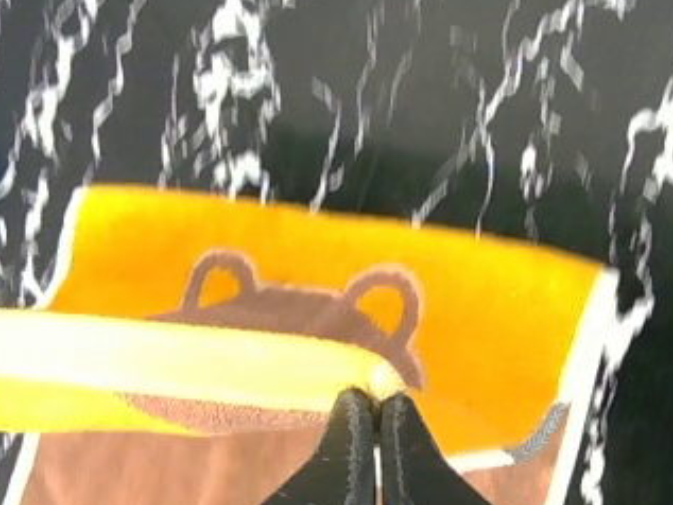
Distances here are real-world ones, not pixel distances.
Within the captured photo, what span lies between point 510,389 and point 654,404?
0.183 ft

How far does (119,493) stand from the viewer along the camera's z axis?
14.83 inches

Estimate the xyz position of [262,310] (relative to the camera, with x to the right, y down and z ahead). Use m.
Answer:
(-0.032, 0.026, 0.361)

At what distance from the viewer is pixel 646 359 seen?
1.040 feet

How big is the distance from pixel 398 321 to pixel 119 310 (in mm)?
135

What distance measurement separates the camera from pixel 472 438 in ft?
1.048

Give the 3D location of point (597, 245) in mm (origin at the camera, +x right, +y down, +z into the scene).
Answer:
(107, -3, 336)

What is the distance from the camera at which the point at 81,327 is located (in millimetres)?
188

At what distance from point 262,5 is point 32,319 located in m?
0.272

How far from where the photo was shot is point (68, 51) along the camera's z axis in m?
0.465

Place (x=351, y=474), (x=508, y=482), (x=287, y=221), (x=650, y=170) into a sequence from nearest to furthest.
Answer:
(x=351, y=474) < (x=508, y=482) < (x=650, y=170) < (x=287, y=221)

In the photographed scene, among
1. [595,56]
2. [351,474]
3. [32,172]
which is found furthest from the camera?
[32,172]

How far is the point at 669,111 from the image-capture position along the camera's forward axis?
0.340m

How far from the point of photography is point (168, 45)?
17.39 inches

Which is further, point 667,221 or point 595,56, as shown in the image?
point 595,56

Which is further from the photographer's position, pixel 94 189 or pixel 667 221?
pixel 94 189

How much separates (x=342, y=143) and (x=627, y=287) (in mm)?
145

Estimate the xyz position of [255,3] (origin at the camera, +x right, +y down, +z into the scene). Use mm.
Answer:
(-40, -125, 429)

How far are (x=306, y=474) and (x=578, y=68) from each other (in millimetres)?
297

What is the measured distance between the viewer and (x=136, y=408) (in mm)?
183

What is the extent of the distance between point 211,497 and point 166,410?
0.192 meters

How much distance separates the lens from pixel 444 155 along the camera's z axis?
0.370 m

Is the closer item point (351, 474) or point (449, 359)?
point (351, 474)
